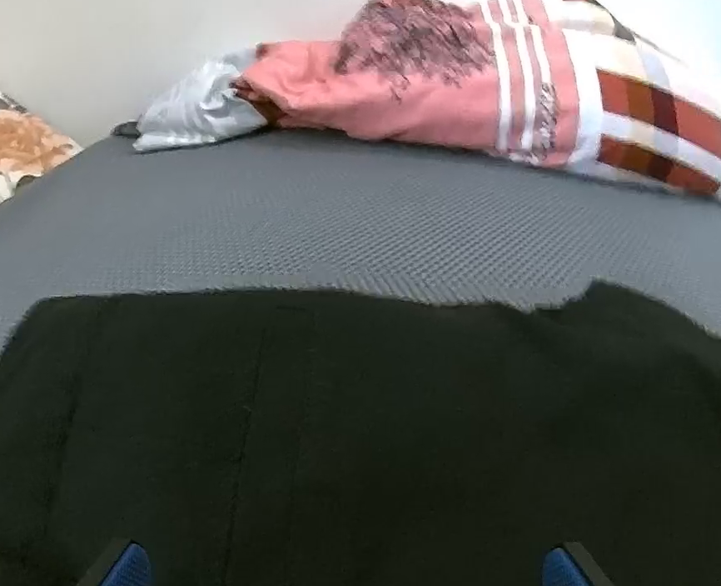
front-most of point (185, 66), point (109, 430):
point (109, 430)
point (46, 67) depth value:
625 millimeters
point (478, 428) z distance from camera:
161 millimeters
